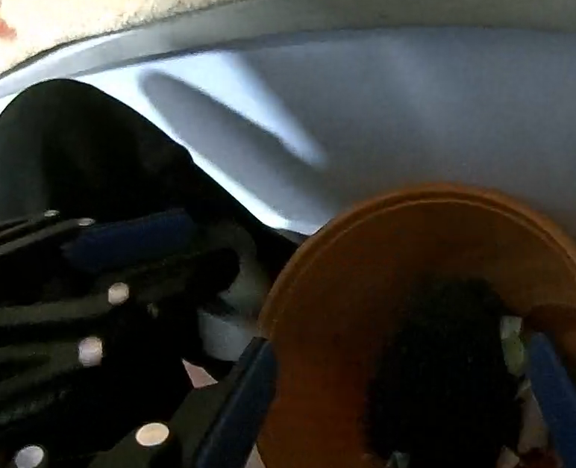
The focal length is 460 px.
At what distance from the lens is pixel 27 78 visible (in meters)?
0.343

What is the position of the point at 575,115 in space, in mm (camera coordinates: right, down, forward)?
(122, -53, 166)

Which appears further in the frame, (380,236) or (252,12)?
(380,236)

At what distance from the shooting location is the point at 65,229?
0.178 m

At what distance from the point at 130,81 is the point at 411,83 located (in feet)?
0.793

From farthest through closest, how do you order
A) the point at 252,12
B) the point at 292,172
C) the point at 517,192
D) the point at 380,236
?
the point at 292,172, the point at 380,236, the point at 517,192, the point at 252,12

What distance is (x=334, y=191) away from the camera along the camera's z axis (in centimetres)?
40.2

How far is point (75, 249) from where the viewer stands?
177mm

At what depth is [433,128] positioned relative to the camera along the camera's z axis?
23.5 centimetres

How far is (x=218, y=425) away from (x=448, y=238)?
280 millimetres

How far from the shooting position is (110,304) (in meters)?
0.123

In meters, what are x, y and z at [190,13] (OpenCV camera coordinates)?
(-0.045, -0.091, 0.175)

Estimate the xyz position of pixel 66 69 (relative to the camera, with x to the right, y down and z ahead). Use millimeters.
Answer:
(-175, -118, 303)

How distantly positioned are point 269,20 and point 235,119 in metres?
0.174

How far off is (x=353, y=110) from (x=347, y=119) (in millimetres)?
14

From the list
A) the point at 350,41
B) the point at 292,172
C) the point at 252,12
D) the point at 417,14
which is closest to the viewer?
the point at 417,14

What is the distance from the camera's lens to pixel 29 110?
237mm

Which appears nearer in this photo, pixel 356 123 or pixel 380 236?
pixel 356 123

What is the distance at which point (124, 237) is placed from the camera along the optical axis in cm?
18.7

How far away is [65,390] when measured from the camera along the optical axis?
9.9cm

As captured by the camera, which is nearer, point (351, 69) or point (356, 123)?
point (351, 69)

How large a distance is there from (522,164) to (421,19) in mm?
130

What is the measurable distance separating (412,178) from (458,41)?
0.504 feet
